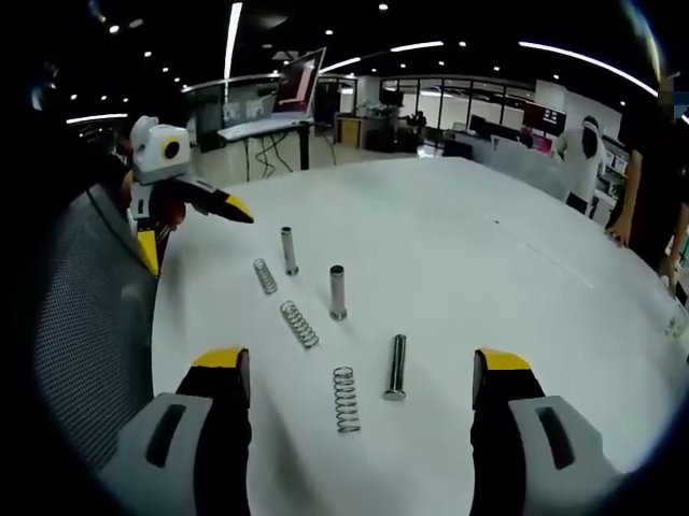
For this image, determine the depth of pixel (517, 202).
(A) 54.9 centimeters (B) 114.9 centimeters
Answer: (A) 54.9 centimeters
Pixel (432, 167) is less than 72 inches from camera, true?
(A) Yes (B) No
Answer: (A) Yes
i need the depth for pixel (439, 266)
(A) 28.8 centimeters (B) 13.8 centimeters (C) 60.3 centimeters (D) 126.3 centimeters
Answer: (A) 28.8 centimeters
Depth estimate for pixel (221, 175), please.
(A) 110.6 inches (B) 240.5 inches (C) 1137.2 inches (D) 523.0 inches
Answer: (A) 110.6 inches
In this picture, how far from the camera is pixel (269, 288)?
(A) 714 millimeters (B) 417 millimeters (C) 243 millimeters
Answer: (C) 243 millimeters
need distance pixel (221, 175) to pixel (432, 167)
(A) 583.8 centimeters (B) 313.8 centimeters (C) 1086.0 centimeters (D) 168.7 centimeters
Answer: (B) 313.8 centimeters
